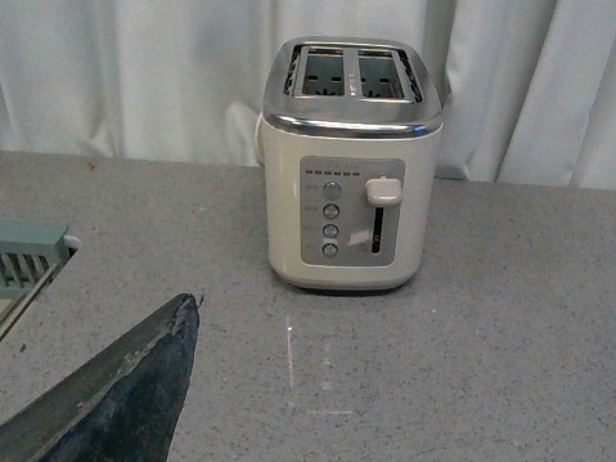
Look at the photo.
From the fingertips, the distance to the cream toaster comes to 31 cm.
